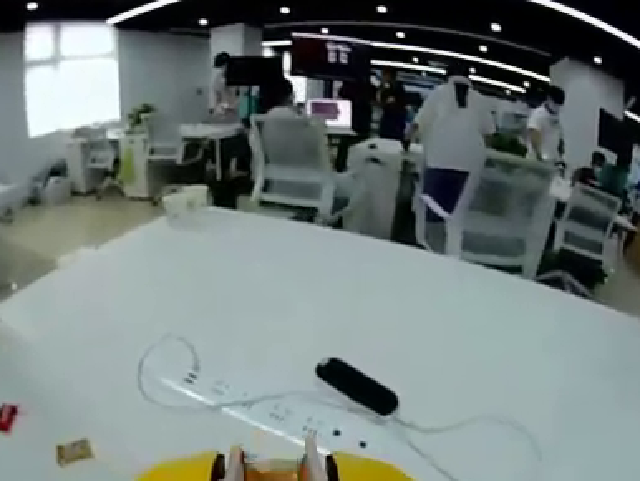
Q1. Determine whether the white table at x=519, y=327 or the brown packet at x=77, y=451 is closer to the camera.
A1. brown packet

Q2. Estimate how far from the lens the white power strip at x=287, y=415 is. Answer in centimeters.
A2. 37.2

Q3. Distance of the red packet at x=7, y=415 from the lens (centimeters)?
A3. 26.6

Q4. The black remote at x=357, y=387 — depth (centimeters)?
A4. 40.9

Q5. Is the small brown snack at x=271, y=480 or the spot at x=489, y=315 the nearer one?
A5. small brown snack at x=271, y=480

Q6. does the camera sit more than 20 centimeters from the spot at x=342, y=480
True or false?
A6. false

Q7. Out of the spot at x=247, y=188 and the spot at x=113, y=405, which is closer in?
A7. spot at x=113, y=405

